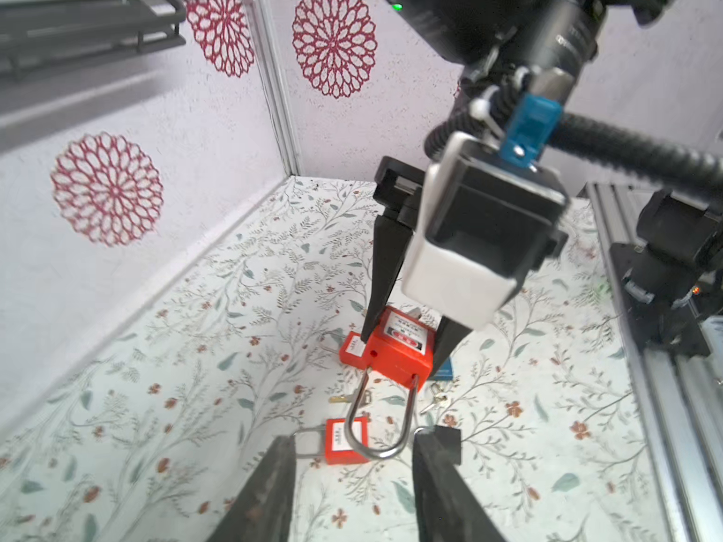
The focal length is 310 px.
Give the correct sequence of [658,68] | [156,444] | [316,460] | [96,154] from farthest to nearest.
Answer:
[658,68]
[96,154]
[156,444]
[316,460]

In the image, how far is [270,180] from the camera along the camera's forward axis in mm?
870

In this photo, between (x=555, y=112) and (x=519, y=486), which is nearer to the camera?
(x=555, y=112)

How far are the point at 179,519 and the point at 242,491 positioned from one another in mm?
342

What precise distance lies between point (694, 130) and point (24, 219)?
42.88 inches

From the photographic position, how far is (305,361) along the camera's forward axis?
1.416ft

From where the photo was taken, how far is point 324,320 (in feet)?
1.585

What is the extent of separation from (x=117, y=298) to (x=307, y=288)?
33.7cm

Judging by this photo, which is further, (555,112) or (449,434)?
(449,434)

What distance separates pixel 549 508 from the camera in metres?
0.291

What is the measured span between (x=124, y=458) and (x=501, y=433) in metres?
0.426

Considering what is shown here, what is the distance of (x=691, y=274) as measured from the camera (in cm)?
39.7

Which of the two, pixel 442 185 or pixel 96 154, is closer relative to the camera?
pixel 442 185

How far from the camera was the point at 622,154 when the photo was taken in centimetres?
8.7

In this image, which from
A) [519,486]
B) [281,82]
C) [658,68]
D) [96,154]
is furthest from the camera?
[281,82]

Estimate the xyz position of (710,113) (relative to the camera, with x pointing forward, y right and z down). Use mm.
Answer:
(565, 606, -255)

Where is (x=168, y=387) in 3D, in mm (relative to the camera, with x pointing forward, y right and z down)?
(423, -264, 149)

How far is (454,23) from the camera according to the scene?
143 mm

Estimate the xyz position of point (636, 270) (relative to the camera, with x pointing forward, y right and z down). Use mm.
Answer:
(445, 379, -1)

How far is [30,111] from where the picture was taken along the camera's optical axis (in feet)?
1.324

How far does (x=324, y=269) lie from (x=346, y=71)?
0.462 metres

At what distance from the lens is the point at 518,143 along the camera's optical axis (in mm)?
91

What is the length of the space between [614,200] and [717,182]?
0.704m
